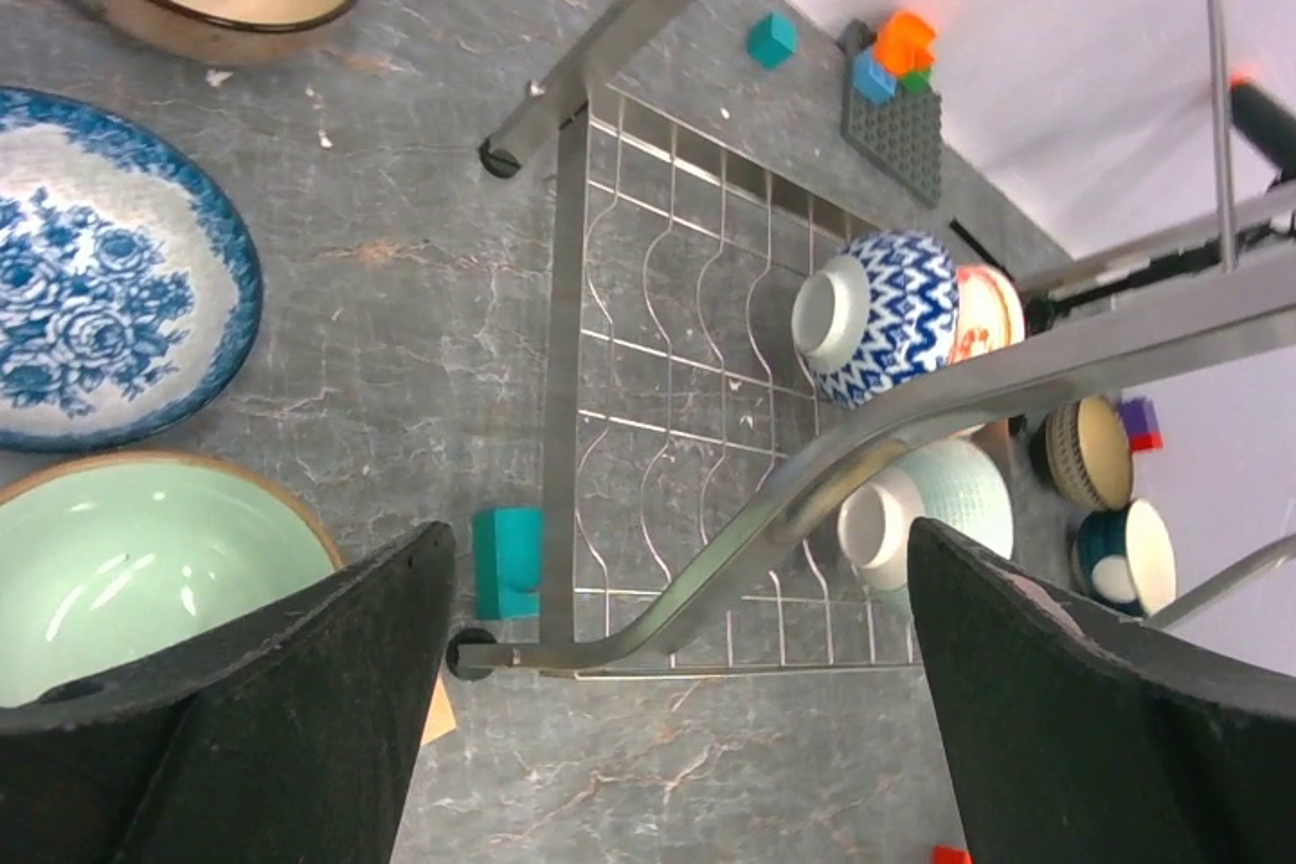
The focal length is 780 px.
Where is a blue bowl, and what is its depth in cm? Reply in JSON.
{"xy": [1124, 553], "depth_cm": 69.3}
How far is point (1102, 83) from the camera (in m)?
0.713
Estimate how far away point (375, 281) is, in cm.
36.6
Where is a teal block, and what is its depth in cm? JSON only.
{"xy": [510, 526], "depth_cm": 35.8}
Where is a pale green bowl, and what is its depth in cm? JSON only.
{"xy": [134, 548], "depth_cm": 25.6}
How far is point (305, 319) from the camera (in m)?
0.342
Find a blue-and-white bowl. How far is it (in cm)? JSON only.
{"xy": [875, 306], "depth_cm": 42.2}
